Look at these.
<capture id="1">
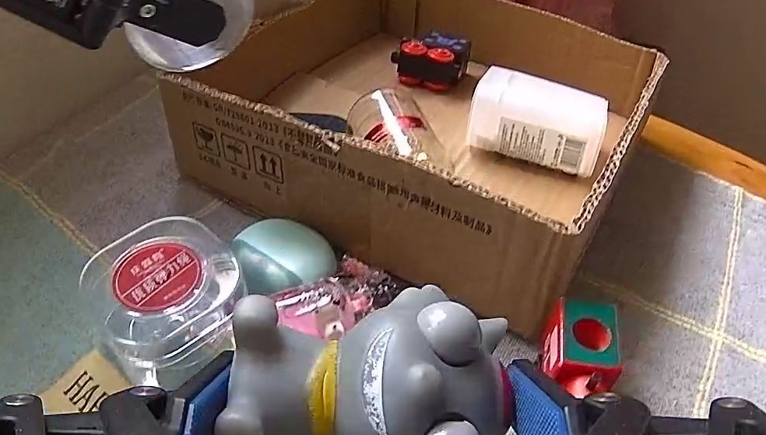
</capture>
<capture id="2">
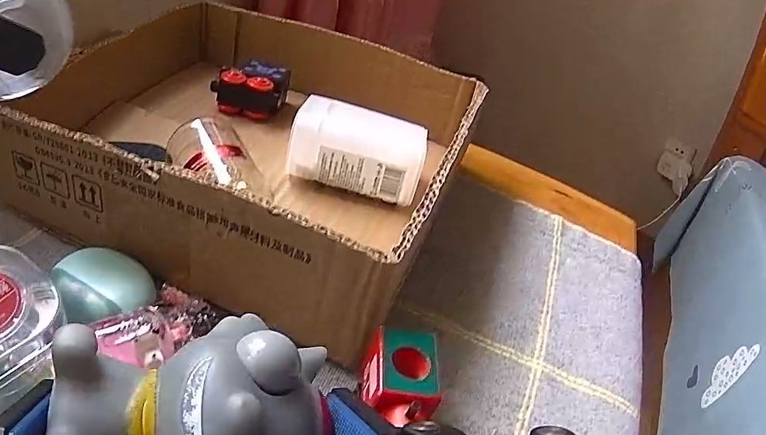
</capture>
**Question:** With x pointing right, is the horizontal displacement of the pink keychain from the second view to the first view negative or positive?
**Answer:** positive

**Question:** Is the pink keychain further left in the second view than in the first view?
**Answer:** yes

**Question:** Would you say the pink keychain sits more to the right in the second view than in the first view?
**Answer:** no

